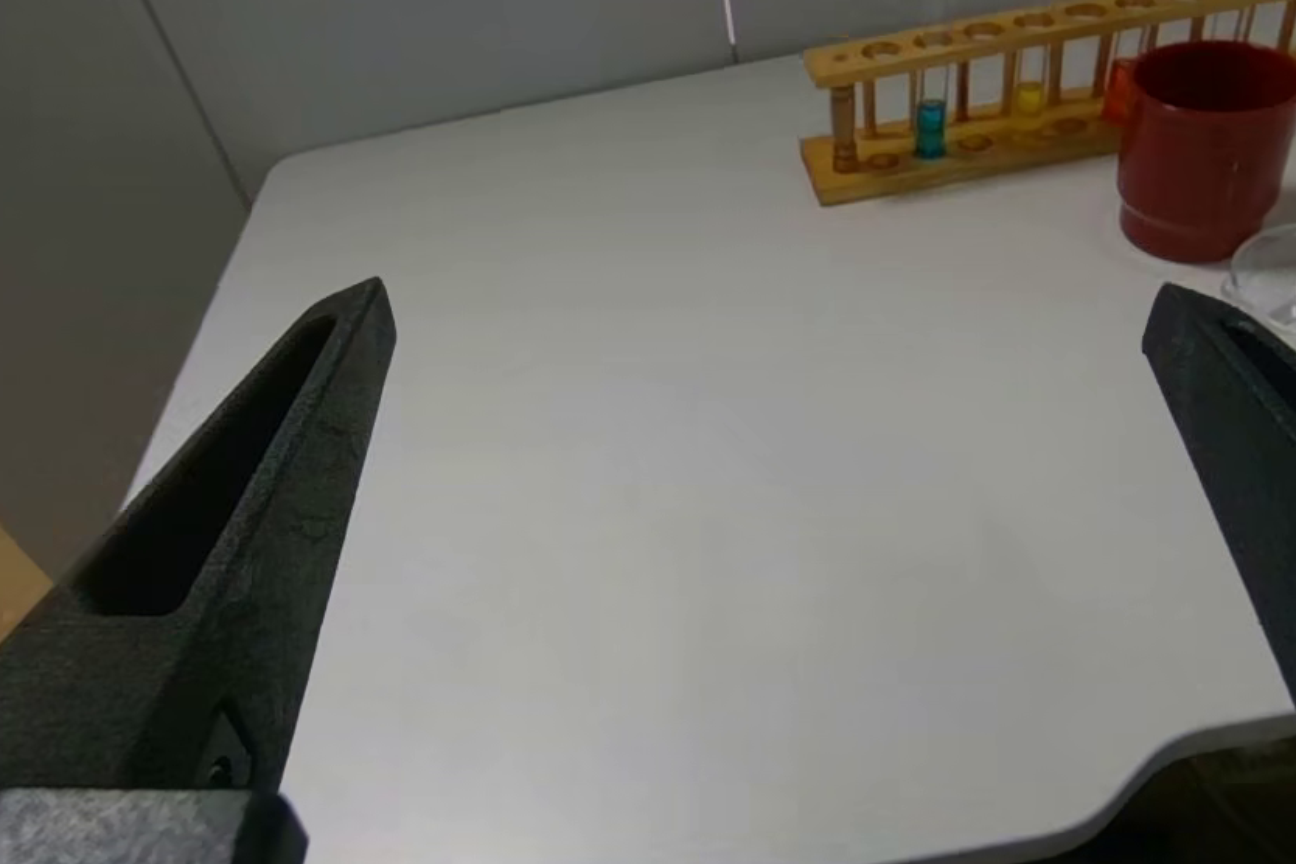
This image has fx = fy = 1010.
Which side edge of the frame is the red cup closest to: left or right?
=> Right
Want the red cup closer to the image centre? Push it from which side, left or right?
=> Right
Which way must the camera pan, right or left, for the wooden rack at 861,163 to arrive at the middle of the frame?
=> Right
